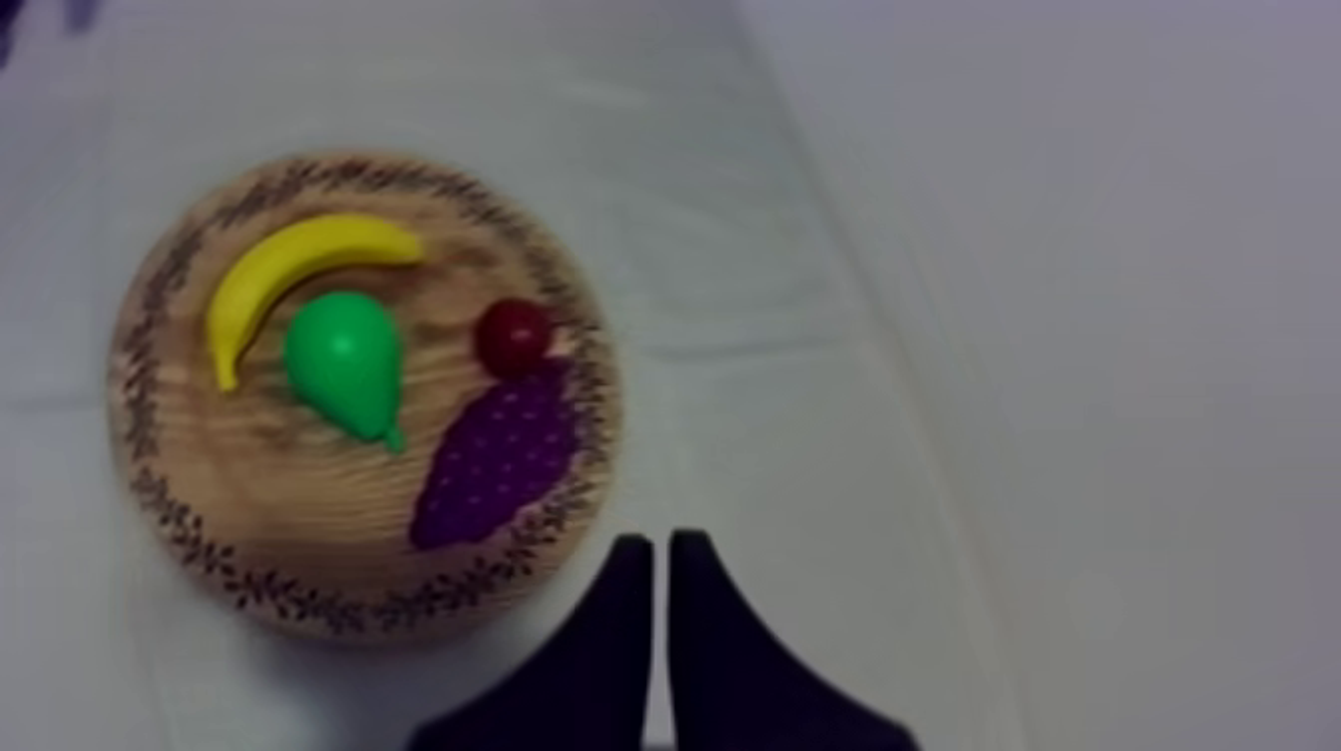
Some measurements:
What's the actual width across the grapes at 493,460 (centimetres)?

5.9 cm

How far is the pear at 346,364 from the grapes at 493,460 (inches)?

3.6 in

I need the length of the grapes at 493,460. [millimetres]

117 mm

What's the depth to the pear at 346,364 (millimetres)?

372 mm

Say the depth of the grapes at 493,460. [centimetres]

38.9 cm

